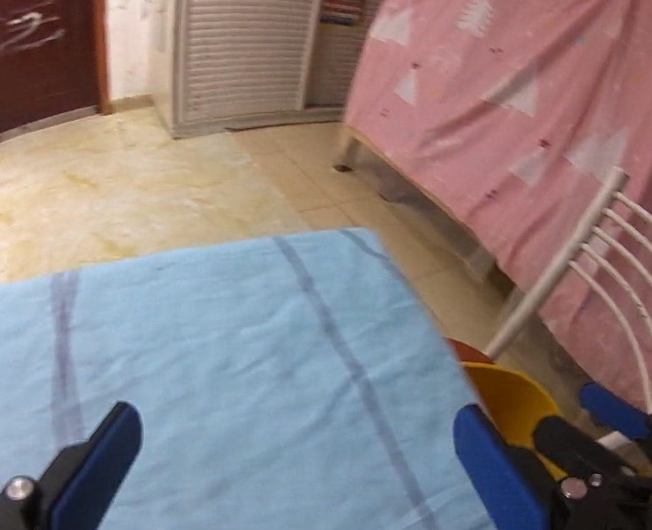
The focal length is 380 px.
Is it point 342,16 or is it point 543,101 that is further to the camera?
point 342,16

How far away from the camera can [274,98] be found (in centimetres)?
204.2

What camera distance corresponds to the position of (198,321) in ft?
0.724

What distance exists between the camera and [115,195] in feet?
4.782

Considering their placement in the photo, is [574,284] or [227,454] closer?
[227,454]

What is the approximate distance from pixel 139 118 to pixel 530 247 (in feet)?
7.066

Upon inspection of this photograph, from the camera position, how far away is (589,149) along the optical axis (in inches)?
37.76

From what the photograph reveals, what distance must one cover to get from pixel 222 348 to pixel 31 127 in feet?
8.315

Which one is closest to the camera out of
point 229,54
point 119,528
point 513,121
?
point 119,528

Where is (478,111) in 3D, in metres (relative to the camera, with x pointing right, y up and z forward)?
(0.546, 0.555, 1.216)

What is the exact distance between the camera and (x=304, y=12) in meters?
1.727

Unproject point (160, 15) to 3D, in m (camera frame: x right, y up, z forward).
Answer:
(-0.804, 1.318, 1.532)

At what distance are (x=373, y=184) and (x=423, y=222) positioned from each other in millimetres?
350

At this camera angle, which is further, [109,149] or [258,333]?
[109,149]

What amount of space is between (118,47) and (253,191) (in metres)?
1.380

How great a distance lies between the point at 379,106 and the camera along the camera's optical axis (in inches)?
60.91

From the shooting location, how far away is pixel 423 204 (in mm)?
1762

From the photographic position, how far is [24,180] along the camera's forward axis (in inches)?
56.71

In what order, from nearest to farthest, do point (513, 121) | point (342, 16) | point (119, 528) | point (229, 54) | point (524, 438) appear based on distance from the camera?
point (119, 528)
point (524, 438)
point (513, 121)
point (229, 54)
point (342, 16)

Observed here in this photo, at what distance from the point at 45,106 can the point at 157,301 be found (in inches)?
96.55

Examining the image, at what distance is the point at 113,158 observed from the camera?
5.456 feet

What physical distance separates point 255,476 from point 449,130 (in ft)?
4.605

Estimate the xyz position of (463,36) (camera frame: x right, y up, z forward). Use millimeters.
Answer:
(518, 851, 1166)
